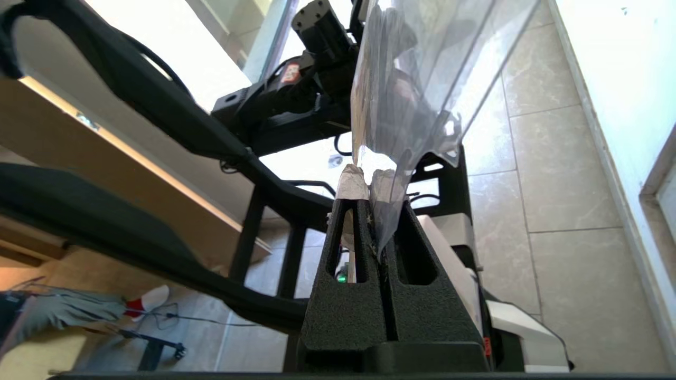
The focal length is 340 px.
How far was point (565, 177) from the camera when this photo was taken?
4.427ft

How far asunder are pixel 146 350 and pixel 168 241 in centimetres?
188.0

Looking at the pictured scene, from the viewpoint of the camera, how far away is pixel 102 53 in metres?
0.15

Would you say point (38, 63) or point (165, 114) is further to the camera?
point (38, 63)

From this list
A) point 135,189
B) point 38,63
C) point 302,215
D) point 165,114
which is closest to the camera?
point 165,114

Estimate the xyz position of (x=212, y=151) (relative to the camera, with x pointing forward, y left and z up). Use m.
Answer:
(0.193, 0.071, 0.023)

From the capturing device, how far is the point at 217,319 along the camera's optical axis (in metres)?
1.66

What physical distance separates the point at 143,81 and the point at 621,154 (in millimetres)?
1373

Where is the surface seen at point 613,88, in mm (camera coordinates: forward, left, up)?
(1078, -878, 332)

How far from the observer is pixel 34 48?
3.023 feet

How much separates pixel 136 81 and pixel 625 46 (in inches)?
49.39

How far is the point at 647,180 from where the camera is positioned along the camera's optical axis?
954mm

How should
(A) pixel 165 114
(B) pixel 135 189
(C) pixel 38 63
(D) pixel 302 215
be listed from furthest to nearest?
(B) pixel 135 189 > (C) pixel 38 63 > (D) pixel 302 215 > (A) pixel 165 114

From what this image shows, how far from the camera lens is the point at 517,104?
5.420 feet

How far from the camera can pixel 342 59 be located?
449 mm

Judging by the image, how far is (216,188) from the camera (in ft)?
4.58

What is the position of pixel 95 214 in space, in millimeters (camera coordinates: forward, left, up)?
(131, 93, -8)

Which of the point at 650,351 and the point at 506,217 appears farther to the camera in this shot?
the point at 506,217

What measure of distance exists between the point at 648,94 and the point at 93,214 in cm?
116.5

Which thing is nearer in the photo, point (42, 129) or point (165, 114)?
point (165, 114)

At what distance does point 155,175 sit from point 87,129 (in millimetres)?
244

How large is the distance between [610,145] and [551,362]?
802mm

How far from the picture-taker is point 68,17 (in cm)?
14.0
